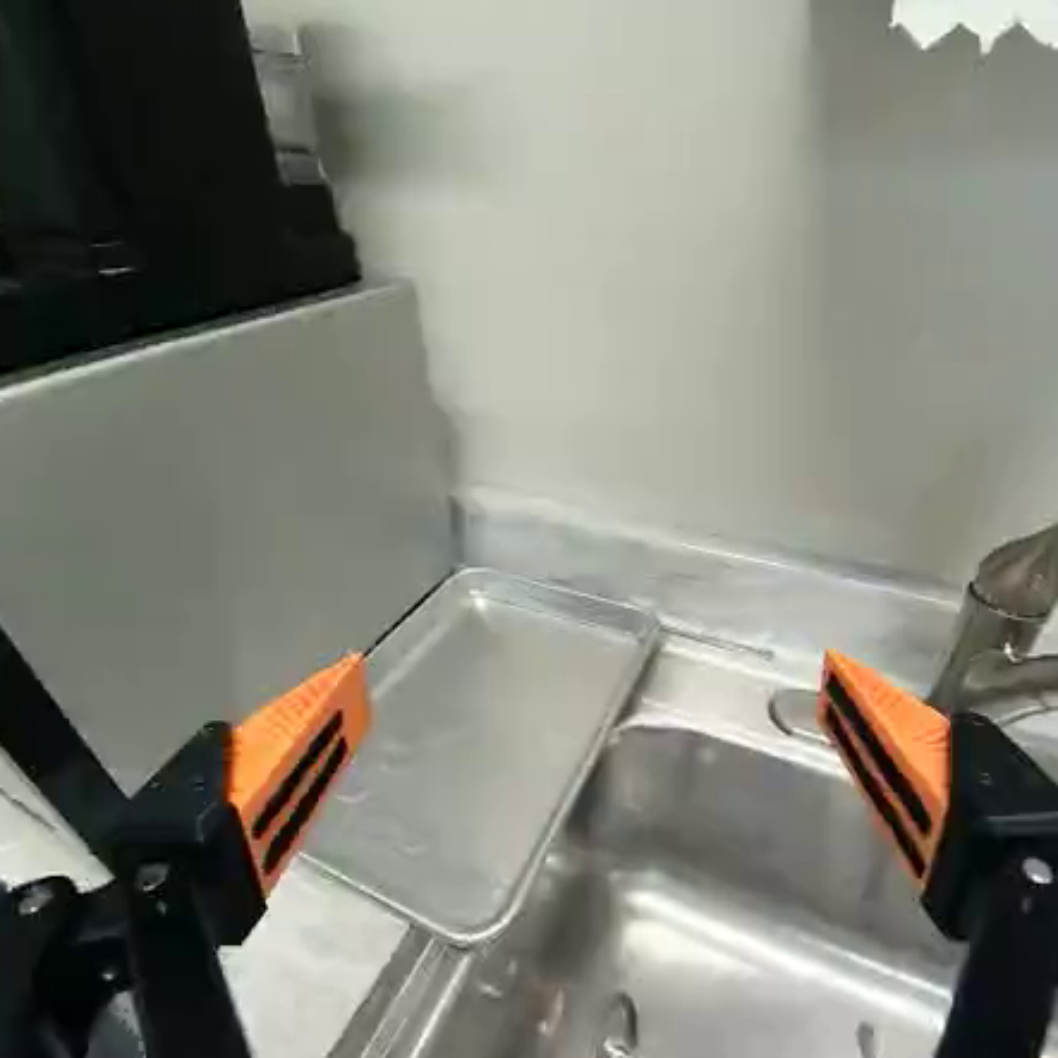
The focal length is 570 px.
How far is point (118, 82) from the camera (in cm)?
28.4
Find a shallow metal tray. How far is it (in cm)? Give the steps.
Position in the image: (501, 683)
Edge pixels: (382, 901), (545, 586)
Apparent span = √((545 − 382)² + (901 − 586)²) = 355 px
Real span ≈ 31.9 cm
Distance from the camera = focal length × real span / apparent span = 570 × 31.9 / 355 = 51.2 cm
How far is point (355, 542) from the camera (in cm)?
47.9
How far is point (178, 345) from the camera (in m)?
0.314
